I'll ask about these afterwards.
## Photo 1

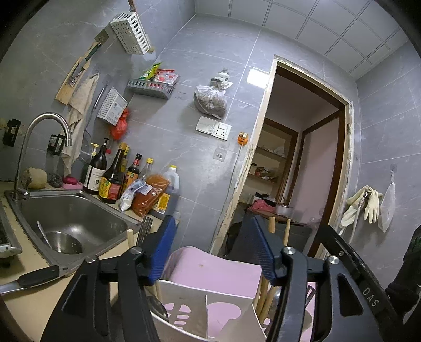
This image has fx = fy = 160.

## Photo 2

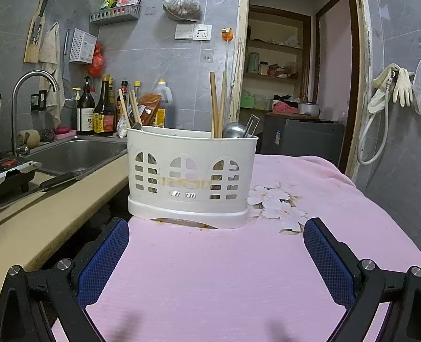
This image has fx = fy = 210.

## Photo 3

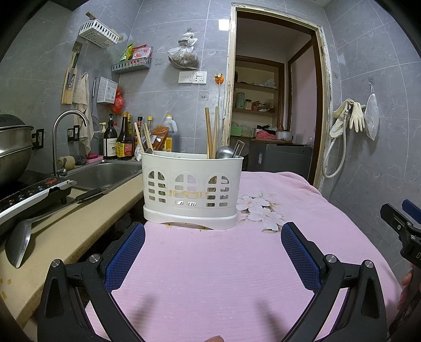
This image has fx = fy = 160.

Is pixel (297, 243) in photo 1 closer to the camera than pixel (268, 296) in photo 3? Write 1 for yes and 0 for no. 0
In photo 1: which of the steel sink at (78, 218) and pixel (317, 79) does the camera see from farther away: Pixel (317, 79).
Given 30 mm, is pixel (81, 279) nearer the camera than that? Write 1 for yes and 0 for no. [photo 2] 0
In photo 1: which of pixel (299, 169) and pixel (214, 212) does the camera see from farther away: Pixel (299, 169).
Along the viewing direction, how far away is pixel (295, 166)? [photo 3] 1336 mm.
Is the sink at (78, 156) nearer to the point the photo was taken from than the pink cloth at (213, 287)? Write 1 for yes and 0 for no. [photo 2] 0
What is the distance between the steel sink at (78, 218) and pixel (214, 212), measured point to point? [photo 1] 642 mm.
